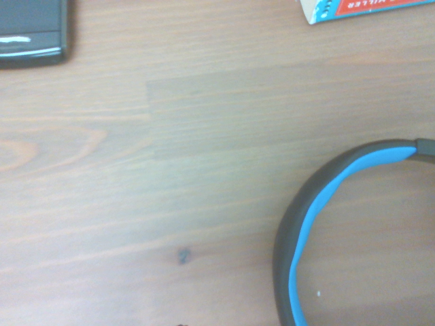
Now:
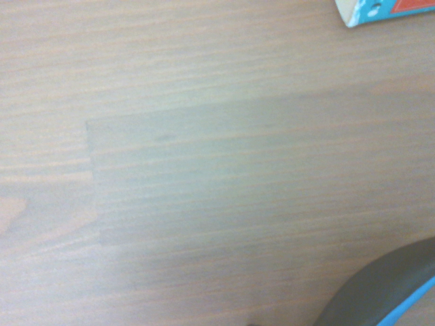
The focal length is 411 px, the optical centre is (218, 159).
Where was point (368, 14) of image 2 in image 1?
[321, 16]
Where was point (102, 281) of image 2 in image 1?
[156, 180]
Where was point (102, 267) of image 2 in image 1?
[157, 172]
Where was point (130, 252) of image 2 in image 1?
[173, 163]
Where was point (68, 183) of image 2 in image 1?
[135, 119]
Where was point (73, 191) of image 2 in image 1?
[138, 125]
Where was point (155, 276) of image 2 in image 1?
[189, 177]
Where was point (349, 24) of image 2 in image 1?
[310, 22]
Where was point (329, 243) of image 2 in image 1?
[299, 158]
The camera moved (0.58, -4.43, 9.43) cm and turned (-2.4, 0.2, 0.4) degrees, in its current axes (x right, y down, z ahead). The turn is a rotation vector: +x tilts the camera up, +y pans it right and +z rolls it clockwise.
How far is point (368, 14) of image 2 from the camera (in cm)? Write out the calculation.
Match in image 1: (321, 16)
Lens distortion: small
With the camera's turn undone = (321, 16) rotated by (2.4, -0.2, -0.4) degrees = (320, -4)
Disparity in x = 320 - 368 = -48 px
Pixels from centre = 320 - 218 = 102 px
Depth = (focal length × move right - pixels from centre × move ahead) / disparity = (411 × 0.58 - 102 × 9.43) / (-48) = (238.38 - 961.86) / (-48) = -723.48 / (-48) = 15.1 cm
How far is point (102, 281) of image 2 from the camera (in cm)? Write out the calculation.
Match in image 1: (156, 180)
Lens distortion: small
With the camera's turn undone = (156, 180) rotated by (2.4, -0.2, -0.4) degrees = (155, 163)
Disparity in y = 163 - 281 = -118 px
Pixels from centre = 163 - 159 = 4 px
Depth = (focal length × move down - pixels from centre × move ahead) / disparity = (411 × (-4.43) - 4 × 9.43) / (-118) = (-1820.73 - 37.72) / (-118) = -1858.45 / (-118) = 15.7 cm
